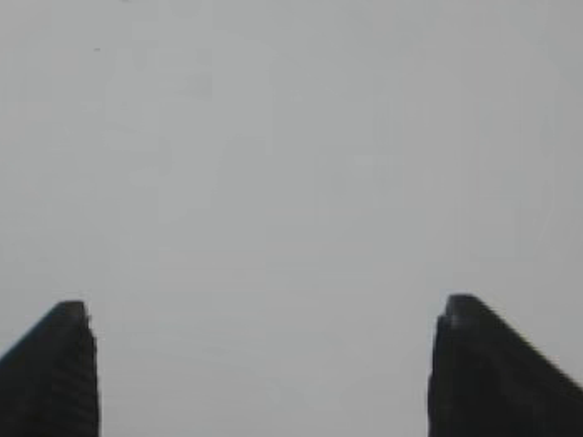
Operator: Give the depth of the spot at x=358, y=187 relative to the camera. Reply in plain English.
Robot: That's 409 millimeters.
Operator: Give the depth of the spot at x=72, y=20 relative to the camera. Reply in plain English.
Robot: That's 466 millimeters.
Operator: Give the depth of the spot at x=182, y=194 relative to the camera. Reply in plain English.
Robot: That's 402 millimeters.
